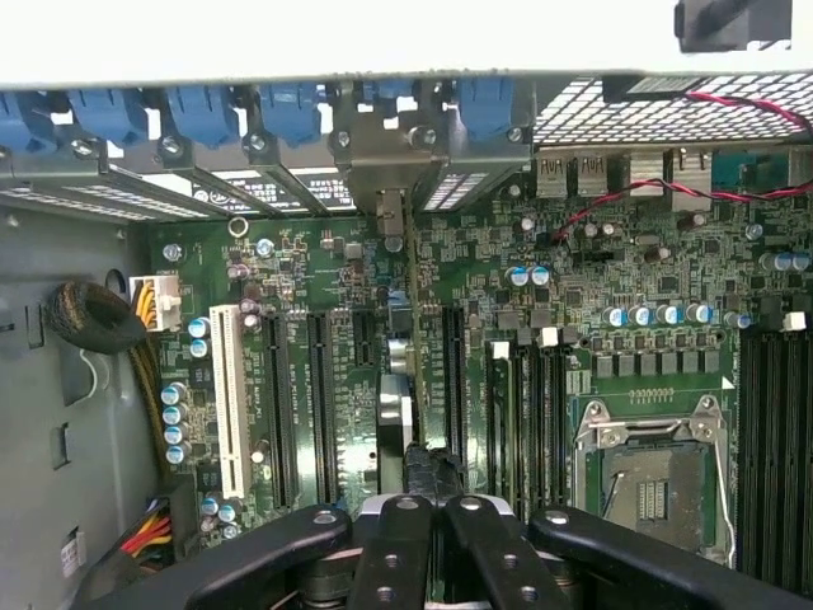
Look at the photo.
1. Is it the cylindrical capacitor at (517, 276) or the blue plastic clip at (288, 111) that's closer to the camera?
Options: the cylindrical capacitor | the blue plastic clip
the blue plastic clip
